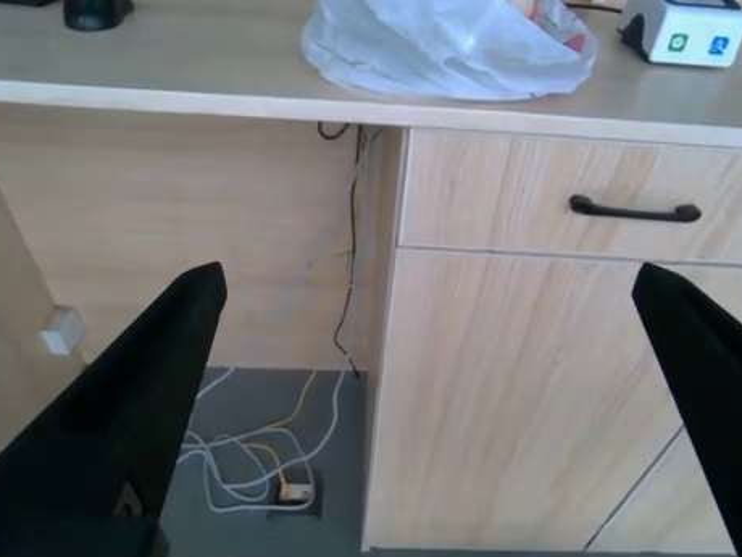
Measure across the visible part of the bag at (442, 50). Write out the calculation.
Physical size ≈ 26.5 cm
Edge pixels: (304, 50), (596, 50)
Size in the image = 596 - 304 = 292 px
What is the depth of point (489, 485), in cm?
85.4
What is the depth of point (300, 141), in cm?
92.5
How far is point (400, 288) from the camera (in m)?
0.565
